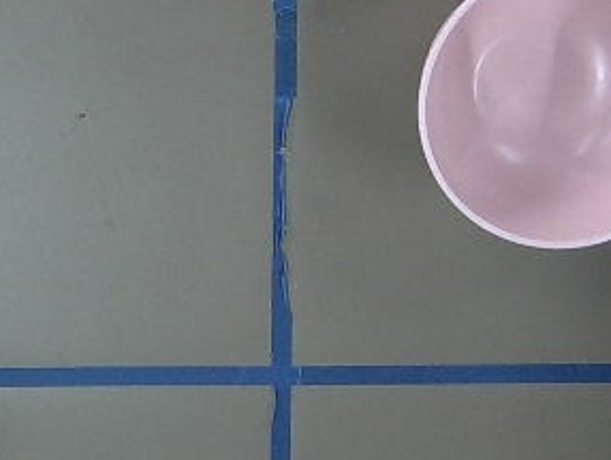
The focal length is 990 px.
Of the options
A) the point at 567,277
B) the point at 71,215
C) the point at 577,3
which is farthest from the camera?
the point at 567,277

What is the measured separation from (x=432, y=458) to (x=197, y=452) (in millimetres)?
116

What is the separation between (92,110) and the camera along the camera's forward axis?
0.441 m

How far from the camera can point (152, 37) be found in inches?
17.01

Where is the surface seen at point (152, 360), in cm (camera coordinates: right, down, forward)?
(-7.4, 6.2, 48.2)

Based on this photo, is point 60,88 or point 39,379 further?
point 39,379

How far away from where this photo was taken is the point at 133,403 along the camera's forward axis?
48.9cm

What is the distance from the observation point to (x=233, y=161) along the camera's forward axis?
0.454 metres

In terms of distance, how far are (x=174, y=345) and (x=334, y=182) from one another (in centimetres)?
11.0

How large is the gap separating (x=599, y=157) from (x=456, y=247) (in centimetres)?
7.7

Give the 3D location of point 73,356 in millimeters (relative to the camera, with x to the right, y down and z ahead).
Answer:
(-111, 60, 478)

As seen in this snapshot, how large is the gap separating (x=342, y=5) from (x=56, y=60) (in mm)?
130

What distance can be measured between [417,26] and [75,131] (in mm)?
161

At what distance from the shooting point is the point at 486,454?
0.511 m

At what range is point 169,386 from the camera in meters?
0.487

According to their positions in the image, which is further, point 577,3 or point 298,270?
point 298,270

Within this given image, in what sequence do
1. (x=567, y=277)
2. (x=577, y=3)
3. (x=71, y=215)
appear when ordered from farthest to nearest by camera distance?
(x=567, y=277), (x=71, y=215), (x=577, y=3)

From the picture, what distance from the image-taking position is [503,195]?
0.436 m

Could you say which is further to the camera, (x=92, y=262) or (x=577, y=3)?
(x=92, y=262)

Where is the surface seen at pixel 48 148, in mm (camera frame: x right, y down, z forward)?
(-117, -37, 445)

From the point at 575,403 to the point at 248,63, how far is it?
23.2 cm

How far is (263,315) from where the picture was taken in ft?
1.571

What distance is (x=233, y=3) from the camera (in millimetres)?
430
